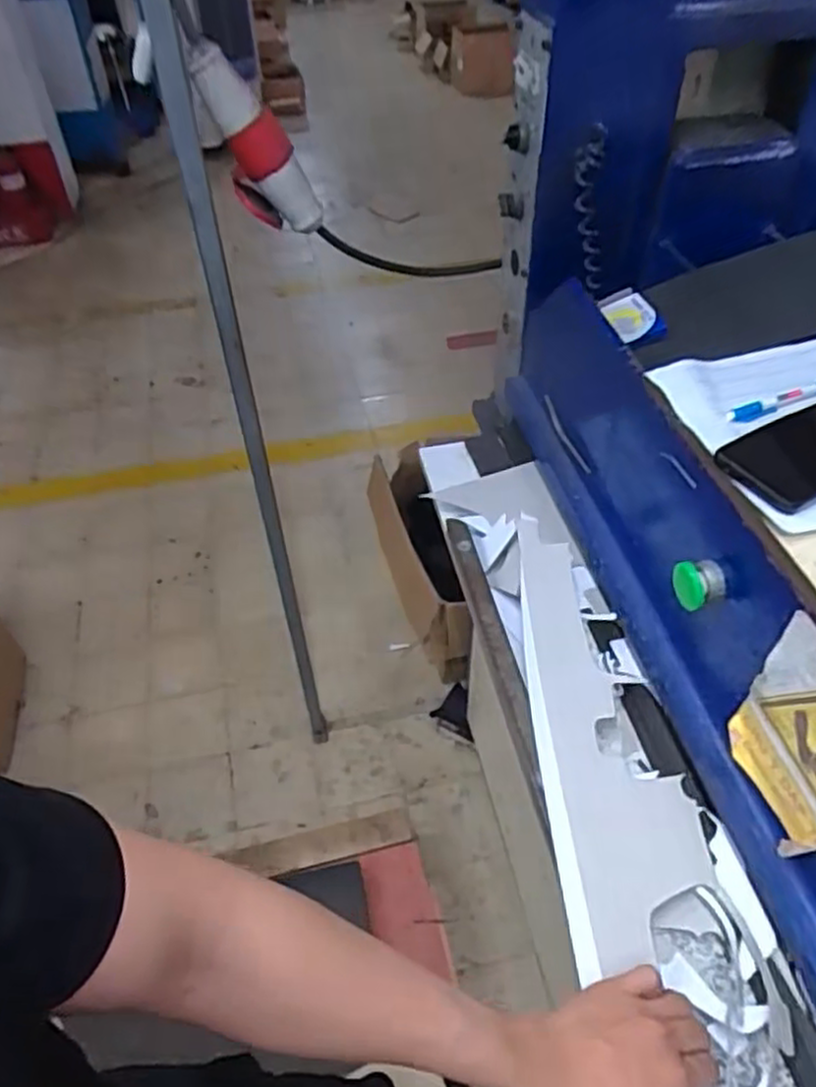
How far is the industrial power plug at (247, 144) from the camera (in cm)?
89.0
